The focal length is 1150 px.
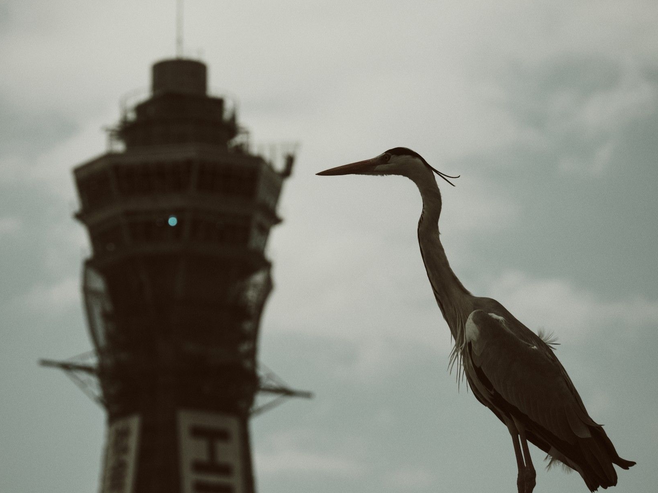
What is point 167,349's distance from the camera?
7489 centimetres

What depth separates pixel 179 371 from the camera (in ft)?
247

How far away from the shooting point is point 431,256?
530 inches

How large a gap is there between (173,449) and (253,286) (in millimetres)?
12156

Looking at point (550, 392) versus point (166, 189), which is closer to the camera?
point (550, 392)

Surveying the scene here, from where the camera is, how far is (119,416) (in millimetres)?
76835

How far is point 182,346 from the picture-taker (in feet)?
246

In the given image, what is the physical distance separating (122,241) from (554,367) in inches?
2611

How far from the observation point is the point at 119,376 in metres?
76.0

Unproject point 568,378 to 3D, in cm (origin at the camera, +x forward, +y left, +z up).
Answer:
(1327, -276, -152)

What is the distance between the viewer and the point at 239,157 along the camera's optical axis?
78262 mm

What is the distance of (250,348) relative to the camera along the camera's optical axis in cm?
7757

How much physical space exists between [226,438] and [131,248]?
1411 cm

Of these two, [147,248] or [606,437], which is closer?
[606,437]

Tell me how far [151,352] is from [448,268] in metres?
63.6

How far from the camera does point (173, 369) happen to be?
7489cm

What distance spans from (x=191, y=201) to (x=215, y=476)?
59.7 ft

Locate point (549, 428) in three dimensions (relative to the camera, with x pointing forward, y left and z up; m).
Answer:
(12.90, -2.46, -2.04)

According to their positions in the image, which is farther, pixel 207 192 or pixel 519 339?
pixel 207 192

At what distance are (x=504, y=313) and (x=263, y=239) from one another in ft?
219

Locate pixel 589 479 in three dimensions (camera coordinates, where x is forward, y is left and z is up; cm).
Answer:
(1267, -286, -256)
